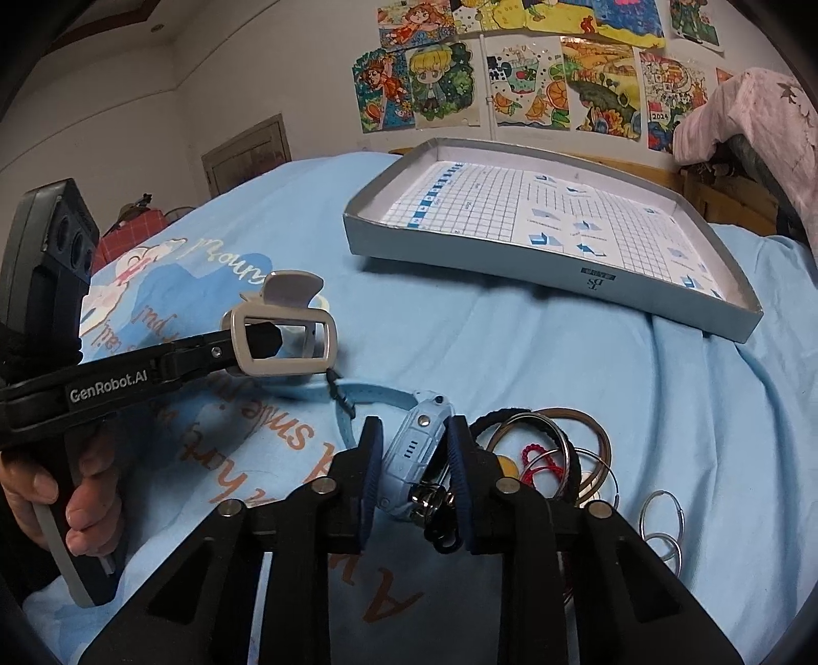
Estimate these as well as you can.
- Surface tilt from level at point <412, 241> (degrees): 87°
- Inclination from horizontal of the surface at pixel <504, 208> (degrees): 15°
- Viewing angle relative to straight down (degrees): 54°
